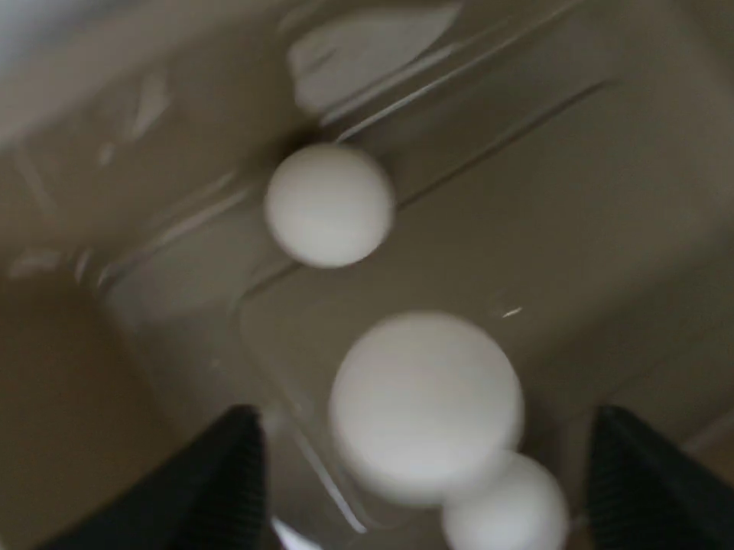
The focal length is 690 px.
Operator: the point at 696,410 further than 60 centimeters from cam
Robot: nope
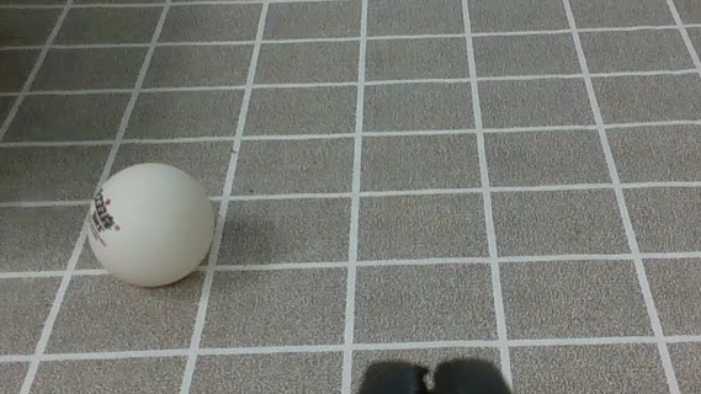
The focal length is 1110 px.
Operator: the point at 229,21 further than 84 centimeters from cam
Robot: nope
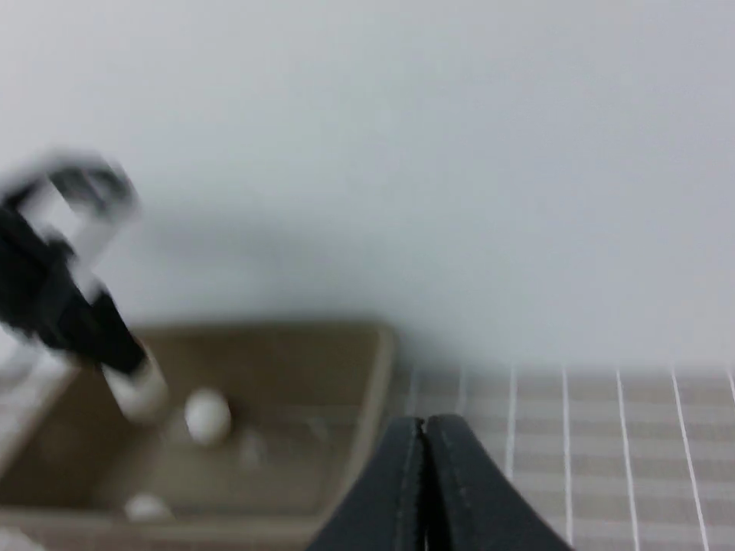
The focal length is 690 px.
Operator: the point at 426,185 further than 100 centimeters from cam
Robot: nope
